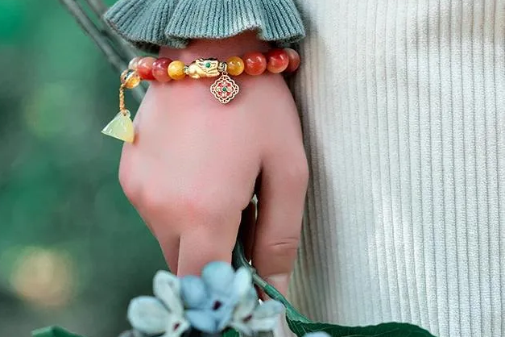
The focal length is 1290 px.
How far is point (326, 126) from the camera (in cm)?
64.1
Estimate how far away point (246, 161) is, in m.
0.60
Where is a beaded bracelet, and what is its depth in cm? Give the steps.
Pixel: (197, 72)
Edge pixels: (120, 97), (297, 52)
Size in pixels = sqrt((297 - 120)^2 + (97 - 52)^2) = 183 px
Real size: about 8.8 cm
Distance from the camera = focal length * real size / size in pixels = 1290 * 8.8 / 183 = 62.0 cm
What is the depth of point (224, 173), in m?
0.60
